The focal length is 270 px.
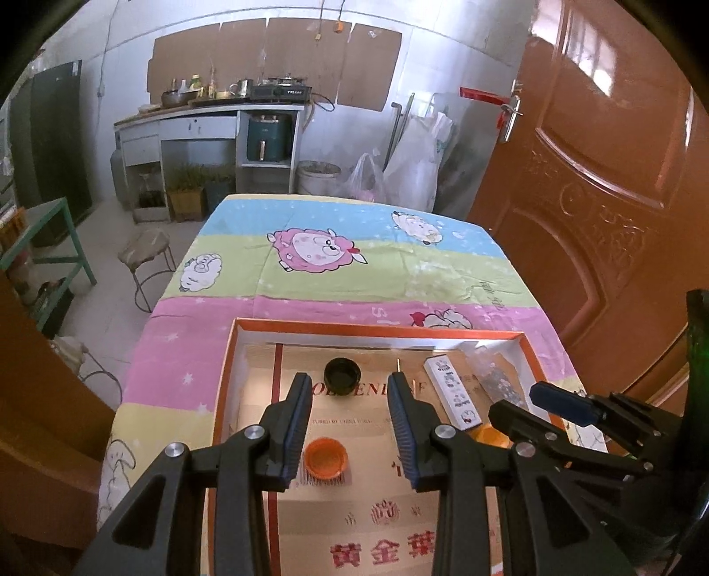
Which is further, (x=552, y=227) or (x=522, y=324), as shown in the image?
(x=552, y=227)

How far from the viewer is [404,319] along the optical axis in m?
0.29

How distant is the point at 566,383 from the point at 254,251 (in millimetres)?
447

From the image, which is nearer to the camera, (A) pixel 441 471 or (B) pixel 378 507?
(A) pixel 441 471

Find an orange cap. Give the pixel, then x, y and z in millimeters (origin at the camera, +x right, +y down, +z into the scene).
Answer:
(325, 457), at (-18, 101, 167)

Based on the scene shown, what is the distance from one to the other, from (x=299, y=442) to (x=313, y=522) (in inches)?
4.49

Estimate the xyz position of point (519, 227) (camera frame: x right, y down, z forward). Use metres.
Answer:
(0.509, -0.252, 0.692)

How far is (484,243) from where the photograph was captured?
48.0 cm

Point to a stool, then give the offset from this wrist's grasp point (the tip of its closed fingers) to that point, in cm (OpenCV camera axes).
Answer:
(144,248), offset (-84.1, -28.2, 71.3)

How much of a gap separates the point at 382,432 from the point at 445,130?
1348 millimetres

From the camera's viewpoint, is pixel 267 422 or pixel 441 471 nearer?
pixel 441 471

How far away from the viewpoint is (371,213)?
1.493 ft

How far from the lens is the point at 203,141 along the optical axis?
132.2cm

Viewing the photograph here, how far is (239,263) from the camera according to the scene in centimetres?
31.0

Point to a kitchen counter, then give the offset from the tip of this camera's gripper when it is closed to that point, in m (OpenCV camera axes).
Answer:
[208, 115], offset (-0.755, -1.057, 0.881)

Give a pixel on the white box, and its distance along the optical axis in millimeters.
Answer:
(452, 391), 220 millimeters

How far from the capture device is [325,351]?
242 mm

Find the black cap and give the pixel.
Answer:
(341,372)

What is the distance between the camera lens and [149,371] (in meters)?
0.19

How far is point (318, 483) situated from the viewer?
16.2 centimetres

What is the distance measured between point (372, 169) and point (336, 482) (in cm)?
118.7

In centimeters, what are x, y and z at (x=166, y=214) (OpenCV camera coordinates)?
(-121.8, -62.5, 140.3)
